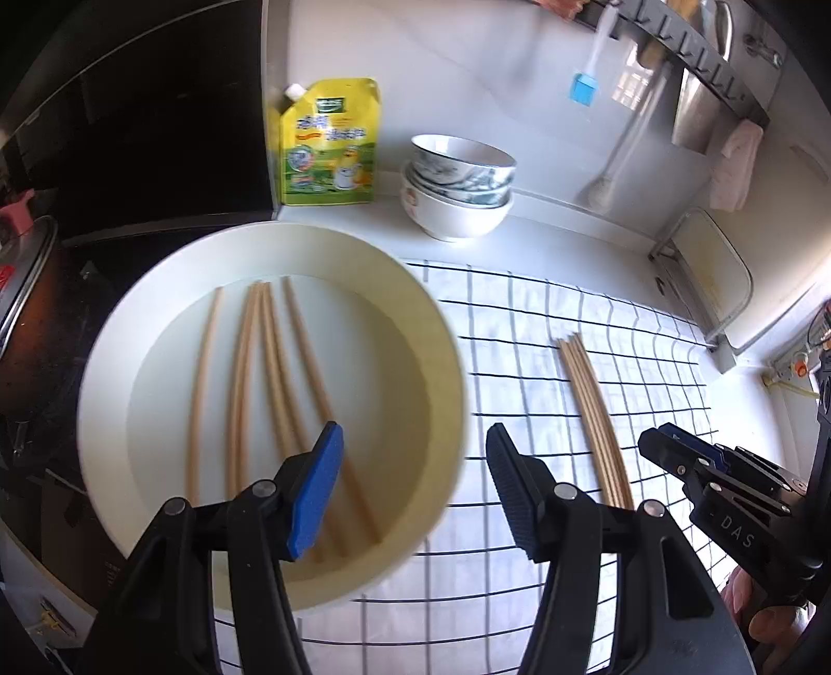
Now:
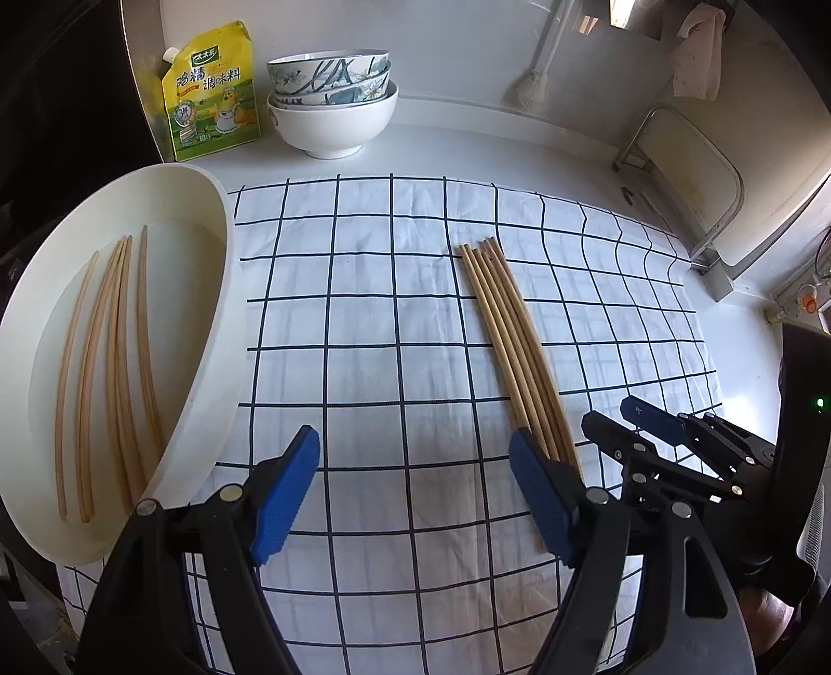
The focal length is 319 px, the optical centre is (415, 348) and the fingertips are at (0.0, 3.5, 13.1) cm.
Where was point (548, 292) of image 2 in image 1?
[611, 376]
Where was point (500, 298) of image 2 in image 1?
[586, 382]
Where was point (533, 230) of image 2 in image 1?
[603, 326]
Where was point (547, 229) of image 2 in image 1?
[611, 326]
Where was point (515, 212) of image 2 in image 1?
[592, 312]
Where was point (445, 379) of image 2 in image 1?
[556, 439]
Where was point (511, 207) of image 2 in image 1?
[590, 308]
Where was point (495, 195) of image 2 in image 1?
[580, 298]
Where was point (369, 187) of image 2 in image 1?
[494, 282]
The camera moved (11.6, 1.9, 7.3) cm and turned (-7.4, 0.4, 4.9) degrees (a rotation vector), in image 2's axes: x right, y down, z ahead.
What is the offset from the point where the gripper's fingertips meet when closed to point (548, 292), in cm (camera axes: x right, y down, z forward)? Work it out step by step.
Same point in image 1: (611, 376)
Lens distortion: too large to triangulate
Estimated depth ≈ 25.0 cm
Right of the camera ≈ 11.3 cm
Down from the camera ≈ -4.8 cm
Offset = (right, down, depth) - fingertips = (11.3, -4.8, 25.0) - (0.0, 3.5, 13.1) = (11.3, -8.3, 11.9) cm
Between the fingers? no
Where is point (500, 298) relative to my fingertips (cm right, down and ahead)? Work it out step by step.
Same point in image 1: (586, 382)
Lens distortion: too large to triangulate
Estimated depth ≈ 23.4 cm
Right of the camera ≈ 6.5 cm
Down from the camera ≈ -3.8 cm
Offset = (right, down, depth) - fingertips = (6.5, -3.8, 23.4) - (0.0, 3.5, 13.1) = (6.5, -7.3, 10.3) cm
Between the fingers? no
